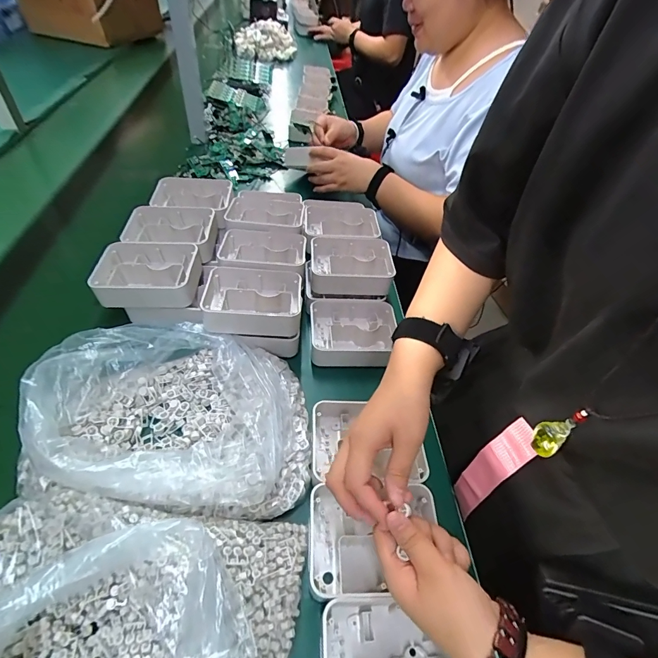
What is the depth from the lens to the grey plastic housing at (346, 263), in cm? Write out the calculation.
Edge pixels: (308, 266), (394, 266)
Physical size across the line of sight ≈ 13.6 cm
Size in pixels = 394 - 308 = 86 px
Focal length ≈ 370 px
Distance from the camera = focal length × physical size / size in pixels = 370 × 13.6 / 86 = 58.5 cm
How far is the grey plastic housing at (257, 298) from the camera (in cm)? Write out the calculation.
Edge pixels: (201, 298), (302, 305)
Physical size across the line of sight ≈ 14.0 cm
Size in pixels = √((302 - 201)² + (305 - 298)²) = 101 px
Distance from the camera = focal length × physical size / size in pixels = 370 × 14.0 / 101 = 51.3 cm
